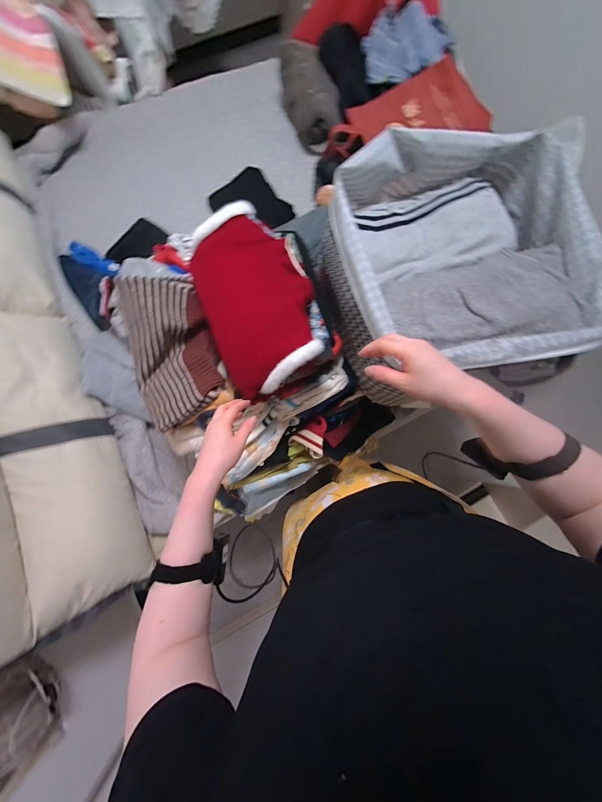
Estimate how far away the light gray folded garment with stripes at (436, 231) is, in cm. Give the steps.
Opposite edges: (364, 251), (506, 209)
Actual size ≈ 33.8 cm
Size in the image = √((506 − 364)² + (251 − 209)²) = 148 px
Focal length ≈ 280 px
Depth = focal length × actual size ÷ size in the image = 280 × 33.8 ÷ 148 = 63.9 cm
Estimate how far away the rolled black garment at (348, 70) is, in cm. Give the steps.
Opposite edges: (330, 26), (361, 105)
Actual size ≈ 32.9 cm
Size in the image = √((361 − 330)² + (105 − 26)²) = 85 px
Depth = focal length × actual size ÷ size in the image = 280 × 32.9 ÷ 85 = 108.4 cm
